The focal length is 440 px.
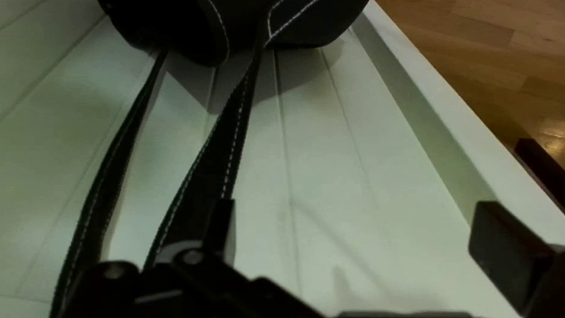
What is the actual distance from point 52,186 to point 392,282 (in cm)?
25.7

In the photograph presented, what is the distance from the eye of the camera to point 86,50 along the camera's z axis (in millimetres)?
511

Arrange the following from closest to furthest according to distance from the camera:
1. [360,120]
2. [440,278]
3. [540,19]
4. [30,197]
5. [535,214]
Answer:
[30,197] → [440,278] → [535,214] → [360,120] → [540,19]

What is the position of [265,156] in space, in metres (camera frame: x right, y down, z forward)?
(-0.017, -0.003, 0.421)

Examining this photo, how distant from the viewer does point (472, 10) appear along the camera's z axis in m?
1.263

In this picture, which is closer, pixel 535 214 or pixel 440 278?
pixel 440 278

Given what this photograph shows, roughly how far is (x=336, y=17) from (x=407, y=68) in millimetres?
165

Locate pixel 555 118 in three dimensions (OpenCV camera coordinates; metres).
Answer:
(0.888, -0.132, 1.472)

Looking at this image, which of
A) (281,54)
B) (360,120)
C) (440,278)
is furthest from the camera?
(281,54)

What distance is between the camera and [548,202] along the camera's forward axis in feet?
1.328

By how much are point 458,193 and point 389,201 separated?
0.080m

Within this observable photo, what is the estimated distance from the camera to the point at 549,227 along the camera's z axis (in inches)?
14.40

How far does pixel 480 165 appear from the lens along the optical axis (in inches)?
17.11

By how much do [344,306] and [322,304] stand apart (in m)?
0.016

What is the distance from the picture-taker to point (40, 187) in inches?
12.20

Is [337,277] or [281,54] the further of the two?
[281,54]

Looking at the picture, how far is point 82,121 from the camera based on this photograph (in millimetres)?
391

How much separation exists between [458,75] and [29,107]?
1.267 metres

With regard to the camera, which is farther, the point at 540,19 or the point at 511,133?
the point at 511,133

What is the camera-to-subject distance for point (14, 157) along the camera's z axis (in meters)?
0.327

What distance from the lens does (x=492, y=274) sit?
147mm

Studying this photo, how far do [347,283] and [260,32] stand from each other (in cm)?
20.6

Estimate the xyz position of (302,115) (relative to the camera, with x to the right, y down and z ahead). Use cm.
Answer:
(2.3, -5.0, 51.3)
